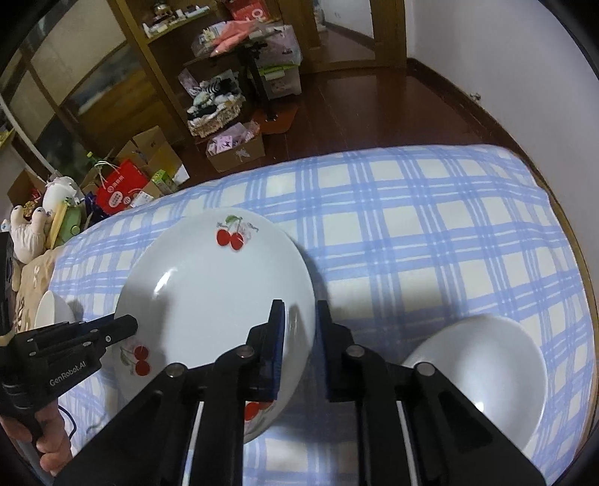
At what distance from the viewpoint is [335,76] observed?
4.133 feet

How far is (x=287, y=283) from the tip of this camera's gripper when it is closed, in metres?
0.028

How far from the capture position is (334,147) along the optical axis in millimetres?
889

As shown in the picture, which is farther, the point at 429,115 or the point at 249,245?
the point at 429,115

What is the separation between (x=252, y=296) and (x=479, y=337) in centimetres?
15.0

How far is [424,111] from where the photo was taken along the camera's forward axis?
95.6cm

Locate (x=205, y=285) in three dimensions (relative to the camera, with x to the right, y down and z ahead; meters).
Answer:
(-0.079, 0.032, 0.182)

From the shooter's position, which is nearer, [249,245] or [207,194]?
[249,245]

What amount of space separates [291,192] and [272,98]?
1.243 metres

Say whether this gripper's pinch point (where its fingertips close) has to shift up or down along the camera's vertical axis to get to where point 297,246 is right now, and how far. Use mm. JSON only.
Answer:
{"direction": "up", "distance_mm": 38}

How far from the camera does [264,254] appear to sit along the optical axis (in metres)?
0.170

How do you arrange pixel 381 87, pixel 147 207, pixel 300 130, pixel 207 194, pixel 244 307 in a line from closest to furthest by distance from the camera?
pixel 244 307
pixel 207 194
pixel 147 207
pixel 300 130
pixel 381 87

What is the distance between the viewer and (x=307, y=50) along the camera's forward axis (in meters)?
1.150

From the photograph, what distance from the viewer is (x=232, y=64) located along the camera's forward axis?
3.089 ft

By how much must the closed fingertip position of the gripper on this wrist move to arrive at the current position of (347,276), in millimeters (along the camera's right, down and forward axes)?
(33, -16, 32)

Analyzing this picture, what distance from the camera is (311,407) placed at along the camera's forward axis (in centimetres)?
12.6

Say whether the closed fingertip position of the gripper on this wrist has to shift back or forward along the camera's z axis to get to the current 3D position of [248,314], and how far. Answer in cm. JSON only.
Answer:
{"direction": "forward", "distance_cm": 3.3}

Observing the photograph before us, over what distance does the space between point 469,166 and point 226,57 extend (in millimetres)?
1318

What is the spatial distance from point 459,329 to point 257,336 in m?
0.092

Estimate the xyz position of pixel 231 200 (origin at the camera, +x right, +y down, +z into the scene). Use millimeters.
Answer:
(-66, -47, 219)

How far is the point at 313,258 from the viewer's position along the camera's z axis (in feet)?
0.568

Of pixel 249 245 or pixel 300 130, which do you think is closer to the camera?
pixel 249 245

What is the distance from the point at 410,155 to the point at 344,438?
252mm

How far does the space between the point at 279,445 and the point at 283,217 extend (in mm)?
181

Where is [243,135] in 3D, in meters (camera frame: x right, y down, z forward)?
(-0.234, -0.473, 0.868)

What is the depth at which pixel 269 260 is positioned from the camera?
0.546 feet

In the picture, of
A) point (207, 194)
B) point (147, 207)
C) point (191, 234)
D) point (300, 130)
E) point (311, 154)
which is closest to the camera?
point (191, 234)
